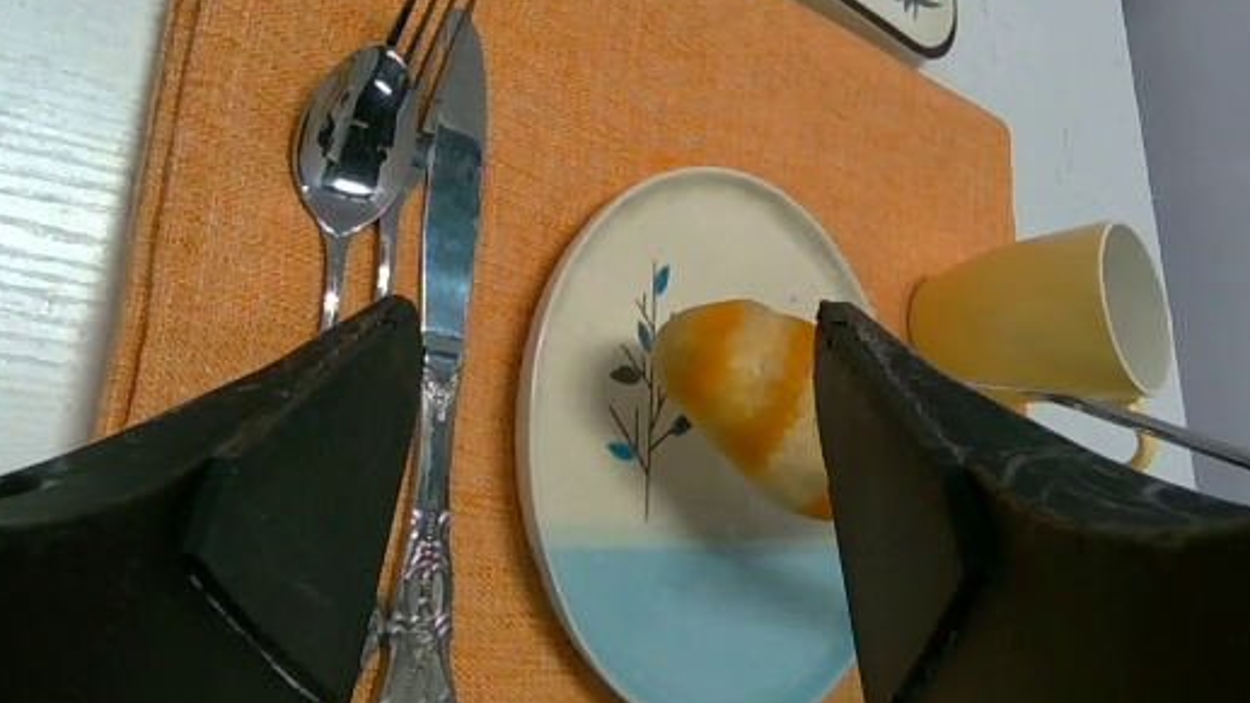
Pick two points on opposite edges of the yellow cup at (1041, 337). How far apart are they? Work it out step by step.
Physical span ≈ 6.8 cm
Opposite edges: (1020, 243), (1053, 389)
Span in the image = √((1053 - 1020)² + (389 - 243)²) = 150 px
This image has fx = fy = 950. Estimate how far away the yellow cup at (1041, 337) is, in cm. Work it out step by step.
Depth = focal length · physical span / span in the image = 950 · 6.8 / 150 = 43.1 cm
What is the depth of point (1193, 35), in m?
0.867
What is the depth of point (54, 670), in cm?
6.0
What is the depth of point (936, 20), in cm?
56.3
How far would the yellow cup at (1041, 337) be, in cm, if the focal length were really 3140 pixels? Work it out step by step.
Depth = focal length · physical span / span in the image = 3140 · 6.8 / 150 = 142.3 cm
